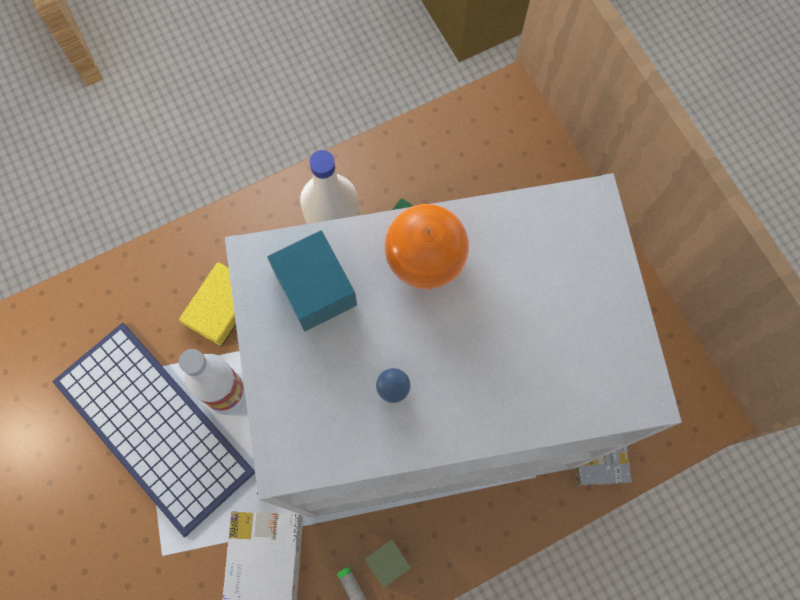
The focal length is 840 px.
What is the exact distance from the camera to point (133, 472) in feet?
3.890

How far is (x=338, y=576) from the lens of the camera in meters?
1.150

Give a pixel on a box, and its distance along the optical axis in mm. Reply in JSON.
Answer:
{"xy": [313, 280], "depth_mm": 744}

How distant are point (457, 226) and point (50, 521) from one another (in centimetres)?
79.2

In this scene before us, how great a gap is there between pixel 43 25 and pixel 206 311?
4.677ft

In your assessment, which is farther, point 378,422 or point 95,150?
point 95,150

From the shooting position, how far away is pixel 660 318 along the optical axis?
1271mm

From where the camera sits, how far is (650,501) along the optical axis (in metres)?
1.907

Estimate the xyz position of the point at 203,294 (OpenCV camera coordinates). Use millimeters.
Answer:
(-289, -8, 1238)

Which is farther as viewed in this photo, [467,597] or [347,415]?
[467,597]

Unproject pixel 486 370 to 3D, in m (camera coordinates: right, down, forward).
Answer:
(0.079, 0.064, 0.766)

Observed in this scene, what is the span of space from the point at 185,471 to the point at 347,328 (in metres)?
0.526

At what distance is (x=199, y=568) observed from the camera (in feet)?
3.819

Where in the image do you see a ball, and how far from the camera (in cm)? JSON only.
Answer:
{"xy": [393, 385], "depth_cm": 73.1}

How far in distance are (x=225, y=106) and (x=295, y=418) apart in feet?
5.226

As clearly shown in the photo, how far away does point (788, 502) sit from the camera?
1.909m

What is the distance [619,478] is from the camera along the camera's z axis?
46.26 inches

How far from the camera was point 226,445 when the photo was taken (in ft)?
3.928

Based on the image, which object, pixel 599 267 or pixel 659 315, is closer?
pixel 599 267
